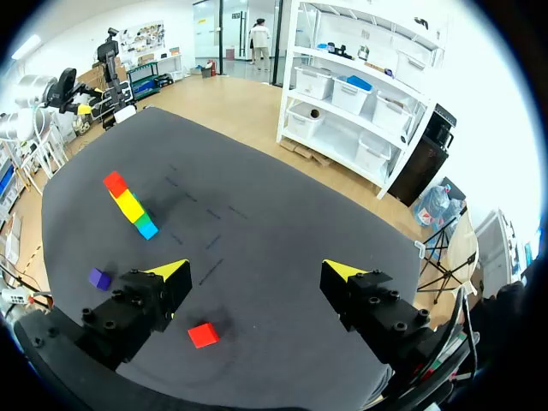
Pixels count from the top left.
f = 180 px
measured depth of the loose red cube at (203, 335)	7.1 in
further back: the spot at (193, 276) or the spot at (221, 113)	the spot at (221, 113)
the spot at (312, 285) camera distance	10.3 in
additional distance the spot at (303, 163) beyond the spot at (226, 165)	43.9 in
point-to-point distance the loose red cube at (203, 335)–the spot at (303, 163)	59.6 in
